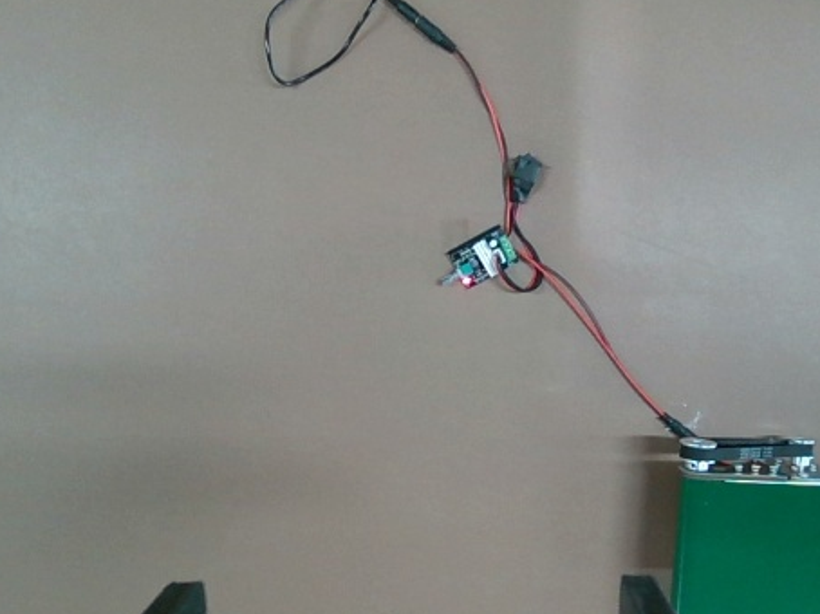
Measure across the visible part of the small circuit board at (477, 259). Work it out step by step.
True size ≈ 6.1 cm
Endpoints: (444, 276), (511, 243)
Apparent size = √((511 − 444)² + (276 − 243)²) = 75 px
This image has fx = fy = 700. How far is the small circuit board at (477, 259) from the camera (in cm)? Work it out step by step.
Distance = focal length × true size / apparent size = 700 × 6.1 / 75 = 56.9 cm
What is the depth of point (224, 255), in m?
0.57
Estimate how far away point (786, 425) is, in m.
0.61
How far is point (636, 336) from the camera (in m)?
0.60
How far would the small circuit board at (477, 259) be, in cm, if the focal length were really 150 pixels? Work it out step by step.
Distance = focal length × true size / apparent size = 150 × 6.1 / 75 = 12.2 cm
